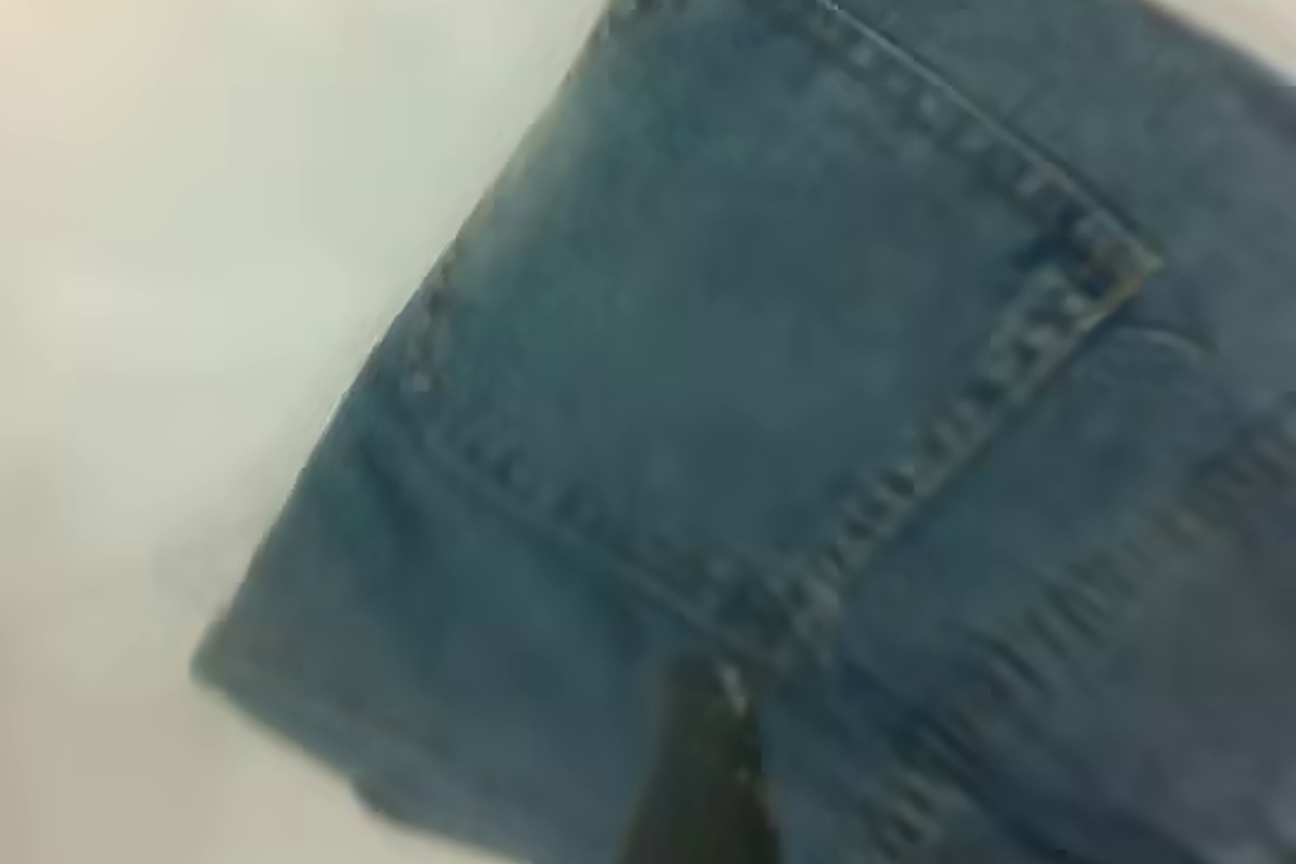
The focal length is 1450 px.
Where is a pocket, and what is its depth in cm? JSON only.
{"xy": [762, 280], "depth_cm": 31.0}
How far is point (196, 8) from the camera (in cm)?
32.9
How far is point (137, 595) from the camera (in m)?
0.344
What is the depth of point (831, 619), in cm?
31.3
